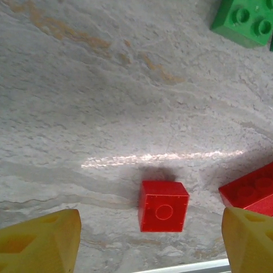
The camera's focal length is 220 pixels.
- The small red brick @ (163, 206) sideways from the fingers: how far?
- Right: 0.009 m.
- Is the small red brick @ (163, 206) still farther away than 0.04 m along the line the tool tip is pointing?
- Yes.
